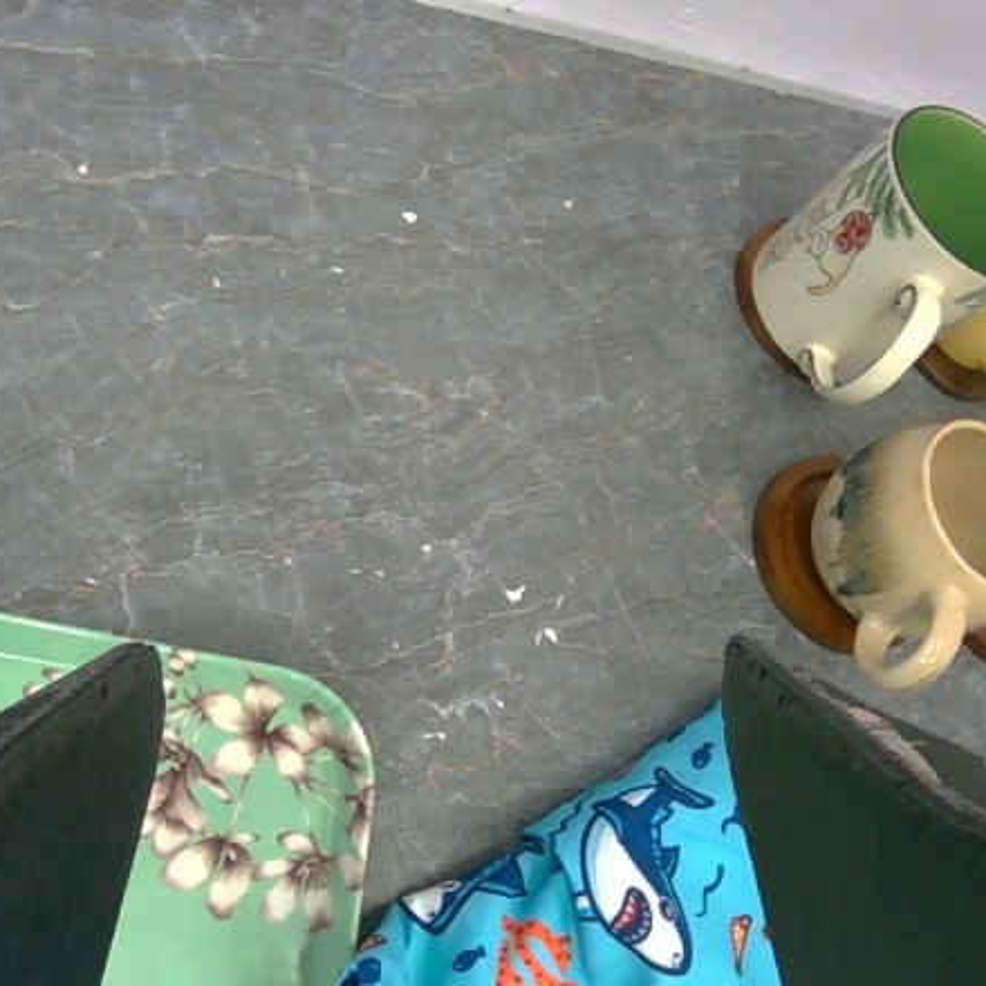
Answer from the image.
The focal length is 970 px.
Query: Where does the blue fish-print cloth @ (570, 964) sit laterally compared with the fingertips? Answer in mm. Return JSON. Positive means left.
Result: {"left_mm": -49}
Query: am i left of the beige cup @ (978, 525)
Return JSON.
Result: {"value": true}
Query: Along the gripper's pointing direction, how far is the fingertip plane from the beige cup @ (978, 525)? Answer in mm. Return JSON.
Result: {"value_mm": 222}
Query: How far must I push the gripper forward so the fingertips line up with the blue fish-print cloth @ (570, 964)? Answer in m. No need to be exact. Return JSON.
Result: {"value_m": 0.03}
